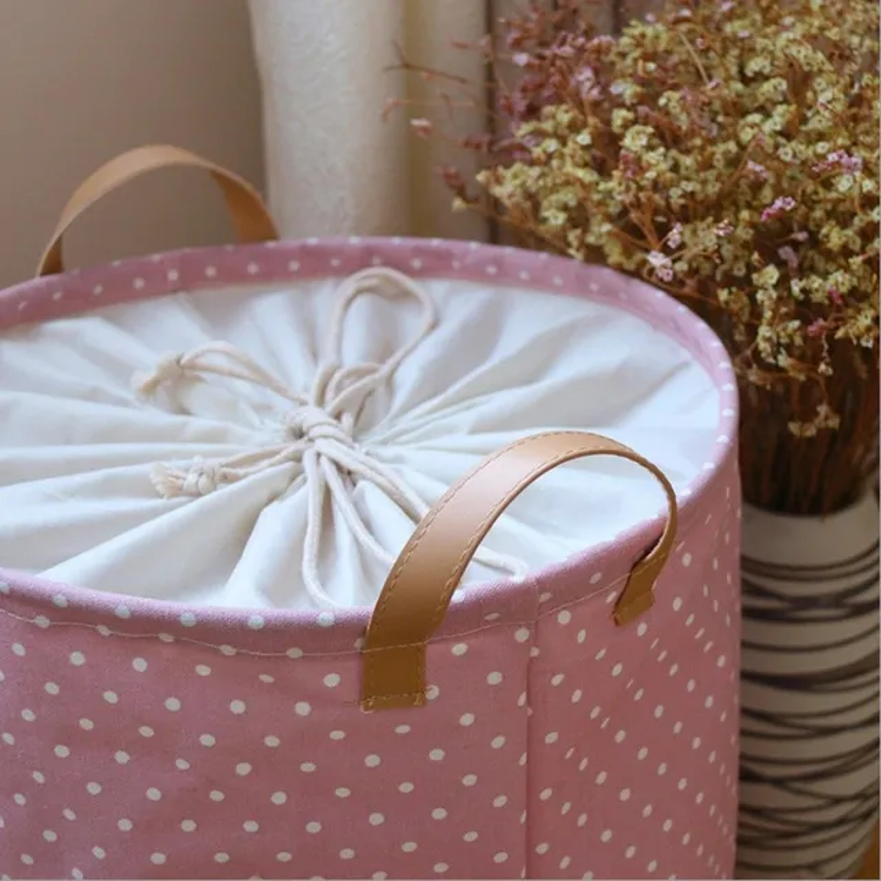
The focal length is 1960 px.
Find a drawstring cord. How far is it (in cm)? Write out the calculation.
Pixel: (311, 427)
Opposite edges: (168, 355), (523, 567)
Size in pixels = √((523 − 168)² + (567 − 355)²) = 413 px
True size ≈ 20.4 cm
Distance from the camera = focal length × true size / size in pixels = 1960 × 20.4 / 413 = 96.8 cm
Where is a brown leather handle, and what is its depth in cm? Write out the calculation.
Pixel: (457, 547)
Opposite edges: (364, 651), (628, 448)
Size in pixels = √((628 − 364)² + (651 − 448)²) = 333 px
True size ≈ 13.4 cm
Distance from the camera = focal length × true size / size in pixels = 1960 × 13.4 / 333 = 78.9 cm
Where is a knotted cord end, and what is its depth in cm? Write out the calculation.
Pixel: (187, 479)
Opposite edges: (150, 482), (227, 478)
Size in pixels = √((227 − 150)² + (482 − 478)²) = 77 px
True size ≈ 3.7 cm
Distance from the camera = focal length × true size / size in pixels = 1960 × 3.7 / 77 = 94.2 cm
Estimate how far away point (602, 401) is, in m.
1.00
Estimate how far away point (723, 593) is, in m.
0.93
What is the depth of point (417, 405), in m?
1.02
